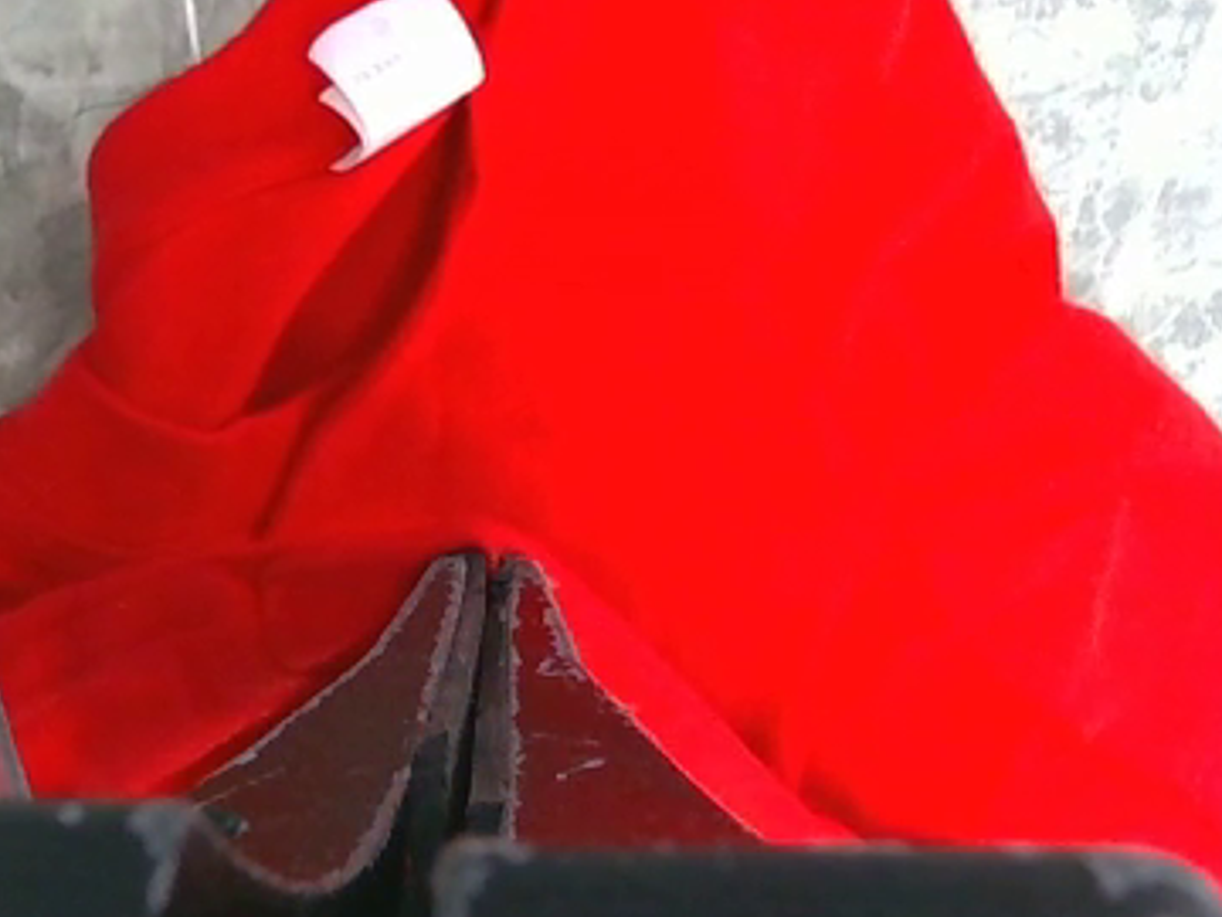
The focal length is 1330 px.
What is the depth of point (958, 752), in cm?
36.9
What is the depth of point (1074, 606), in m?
0.376
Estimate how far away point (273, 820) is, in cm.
7.6
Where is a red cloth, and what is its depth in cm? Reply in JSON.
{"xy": [694, 324], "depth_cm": 27.0}
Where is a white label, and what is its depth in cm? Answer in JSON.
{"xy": [398, 59], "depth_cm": 20.9}
